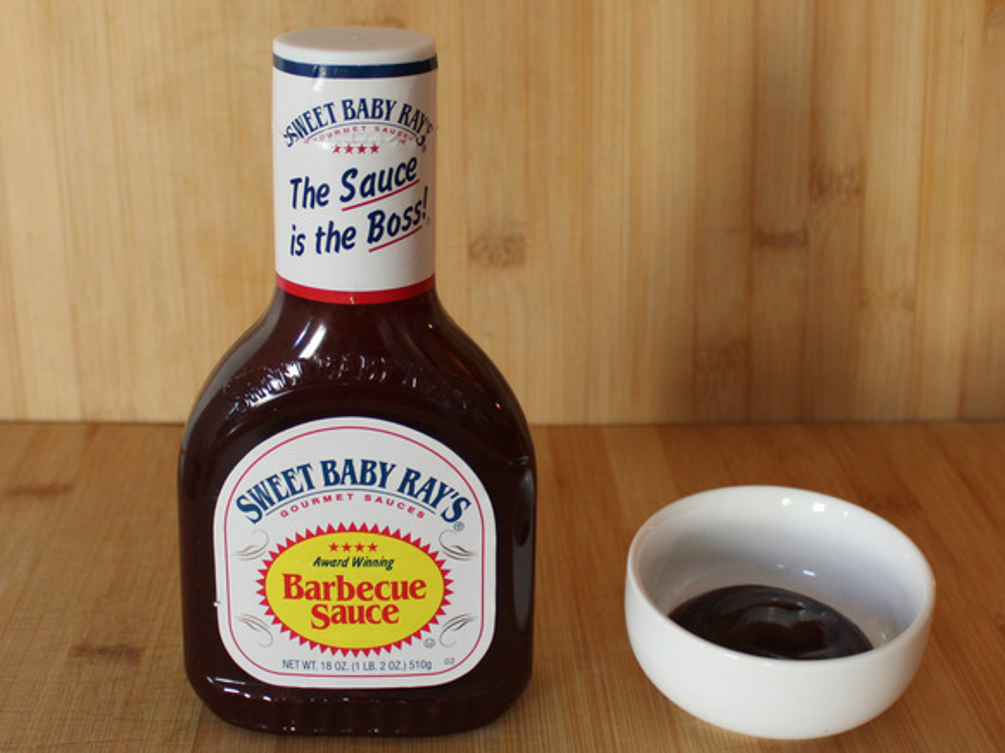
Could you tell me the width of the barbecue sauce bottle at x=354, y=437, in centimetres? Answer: 9.5 centimetres.
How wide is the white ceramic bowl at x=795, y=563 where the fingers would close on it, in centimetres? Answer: 8.9 centimetres.
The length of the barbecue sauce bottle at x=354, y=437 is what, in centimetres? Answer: 19.2 centimetres.
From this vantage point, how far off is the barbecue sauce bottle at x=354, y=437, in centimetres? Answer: 62.0 centimetres.
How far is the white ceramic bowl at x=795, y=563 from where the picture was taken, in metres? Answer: 0.695 metres.
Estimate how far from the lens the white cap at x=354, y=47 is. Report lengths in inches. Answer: 23.2 inches.
